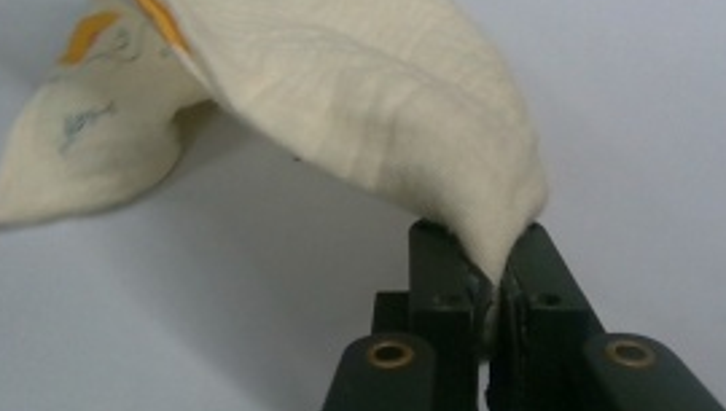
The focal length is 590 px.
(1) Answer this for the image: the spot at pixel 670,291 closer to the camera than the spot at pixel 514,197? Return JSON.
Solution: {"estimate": false}
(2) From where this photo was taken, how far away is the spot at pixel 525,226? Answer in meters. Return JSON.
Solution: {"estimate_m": 0.106}
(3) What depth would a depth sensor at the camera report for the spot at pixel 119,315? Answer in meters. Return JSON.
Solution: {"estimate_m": 0.216}
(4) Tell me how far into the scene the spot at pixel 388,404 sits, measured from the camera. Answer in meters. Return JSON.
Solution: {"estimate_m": 0.061}
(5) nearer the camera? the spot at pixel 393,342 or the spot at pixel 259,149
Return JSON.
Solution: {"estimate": "spot at pixel 393,342"}
